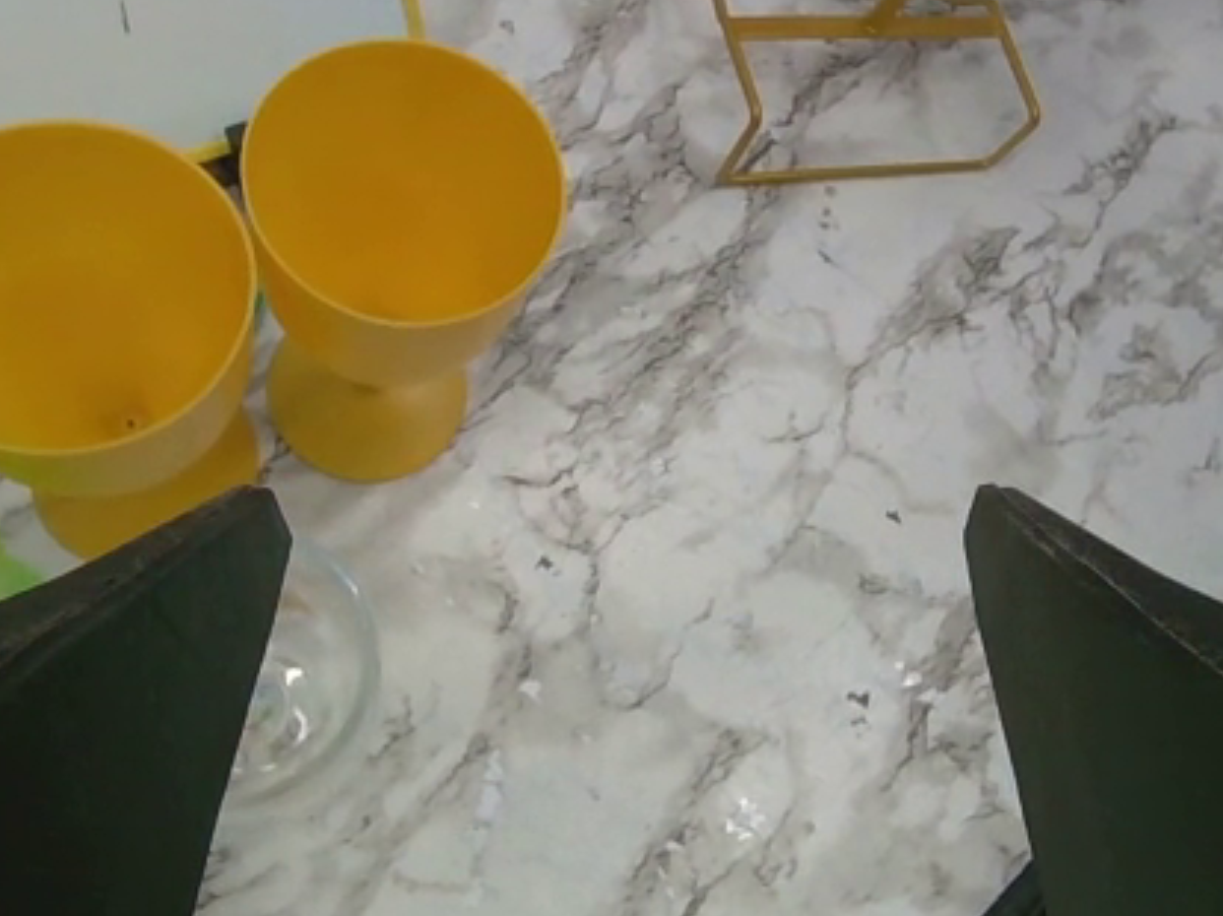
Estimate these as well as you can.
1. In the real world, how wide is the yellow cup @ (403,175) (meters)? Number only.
0.08
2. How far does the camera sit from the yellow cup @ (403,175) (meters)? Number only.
0.35
